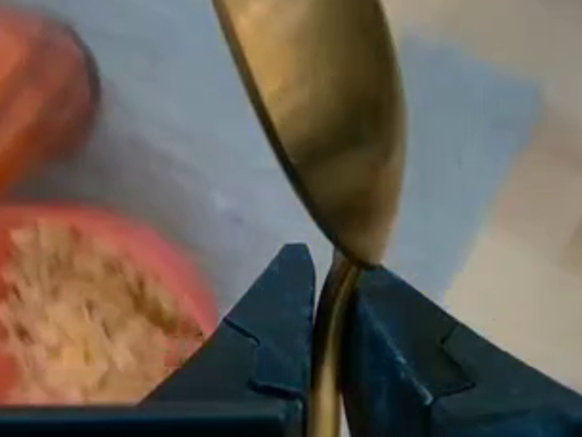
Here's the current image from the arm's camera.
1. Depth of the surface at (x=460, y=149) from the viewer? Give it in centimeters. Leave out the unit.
26.3
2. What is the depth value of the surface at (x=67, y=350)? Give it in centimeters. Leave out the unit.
27.5
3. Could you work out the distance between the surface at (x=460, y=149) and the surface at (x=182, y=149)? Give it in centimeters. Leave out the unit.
12.0
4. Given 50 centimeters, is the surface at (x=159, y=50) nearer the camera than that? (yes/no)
Yes
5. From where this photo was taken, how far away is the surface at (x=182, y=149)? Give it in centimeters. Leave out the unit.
27.9
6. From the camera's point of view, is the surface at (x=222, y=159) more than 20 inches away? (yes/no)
No
